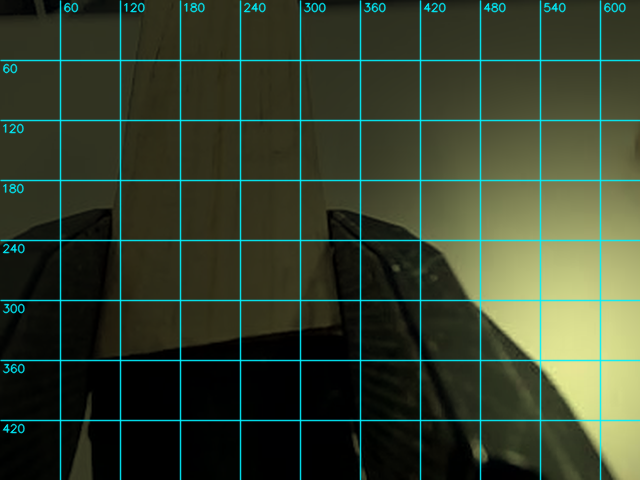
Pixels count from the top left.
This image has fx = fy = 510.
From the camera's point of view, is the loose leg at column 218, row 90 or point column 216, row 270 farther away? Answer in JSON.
{"answer": "loose leg at column 218, row 90"}
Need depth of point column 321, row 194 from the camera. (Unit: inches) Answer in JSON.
{"answer_in": 3.8}
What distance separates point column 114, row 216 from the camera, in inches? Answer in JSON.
{"answer_in": 3.6}
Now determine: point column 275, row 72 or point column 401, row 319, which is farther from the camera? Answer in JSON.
{"answer": "point column 275, row 72"}
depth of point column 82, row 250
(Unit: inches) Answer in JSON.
{"answer_in": 3.0}
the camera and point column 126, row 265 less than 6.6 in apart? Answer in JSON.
{"answer": true}
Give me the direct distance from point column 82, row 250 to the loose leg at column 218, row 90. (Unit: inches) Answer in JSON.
{"answer_in": 1.9}
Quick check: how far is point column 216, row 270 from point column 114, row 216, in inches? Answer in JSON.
{"answer_in": 0.9}
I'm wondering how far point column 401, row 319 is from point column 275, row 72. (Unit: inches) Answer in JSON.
{"answer_in": 2.7}
